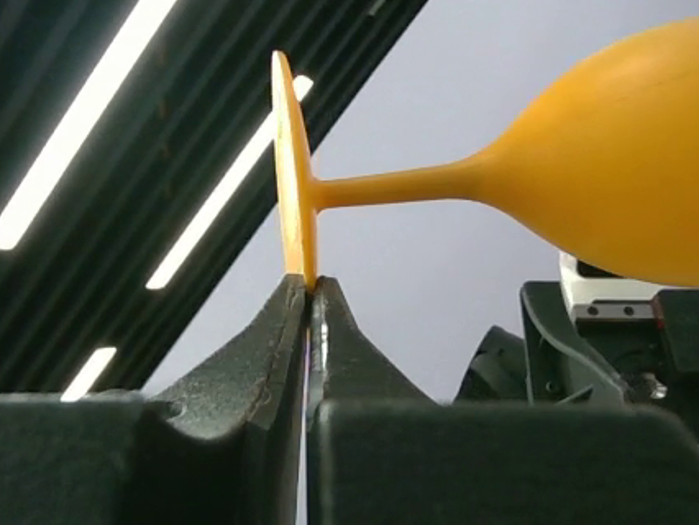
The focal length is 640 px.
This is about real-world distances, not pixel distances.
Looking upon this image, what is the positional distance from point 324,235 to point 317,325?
2.311 ft

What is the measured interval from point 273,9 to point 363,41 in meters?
0.533

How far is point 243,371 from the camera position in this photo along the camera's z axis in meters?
0.090

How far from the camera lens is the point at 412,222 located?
76.2 centimetres

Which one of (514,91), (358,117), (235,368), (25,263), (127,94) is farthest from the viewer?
(25,263)

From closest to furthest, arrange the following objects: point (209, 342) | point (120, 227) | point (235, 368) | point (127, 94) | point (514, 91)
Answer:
point (235, 368) < point (514, 91) < point (209, 342) < point (127, 94) < point (120, 227)

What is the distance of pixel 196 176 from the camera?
8.394 ft

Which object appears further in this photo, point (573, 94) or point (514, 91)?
point (514, 91)

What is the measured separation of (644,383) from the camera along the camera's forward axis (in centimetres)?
34.8

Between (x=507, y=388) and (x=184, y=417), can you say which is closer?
(x=184, y=417)

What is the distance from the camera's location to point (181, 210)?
263.5 centimetres

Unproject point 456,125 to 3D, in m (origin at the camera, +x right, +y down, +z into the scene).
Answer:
(0.127, -0.162, 0.746)

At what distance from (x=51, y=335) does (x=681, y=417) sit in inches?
100.19

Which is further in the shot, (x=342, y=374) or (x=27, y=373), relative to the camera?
(x=27, y=373)

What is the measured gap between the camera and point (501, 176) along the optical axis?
0.449ft

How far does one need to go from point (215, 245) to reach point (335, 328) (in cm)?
288.0

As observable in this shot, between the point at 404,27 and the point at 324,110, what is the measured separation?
1.631 ft

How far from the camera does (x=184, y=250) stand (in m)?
2.776

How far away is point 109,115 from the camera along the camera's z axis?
2.066m

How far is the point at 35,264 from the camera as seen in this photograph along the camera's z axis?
221.7 centimetres

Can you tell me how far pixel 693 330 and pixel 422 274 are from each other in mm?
411

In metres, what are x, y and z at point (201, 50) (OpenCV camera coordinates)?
(-0.527, -0.754, 2.204)

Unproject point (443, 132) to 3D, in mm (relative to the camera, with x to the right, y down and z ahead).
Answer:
(112, -156, 753)
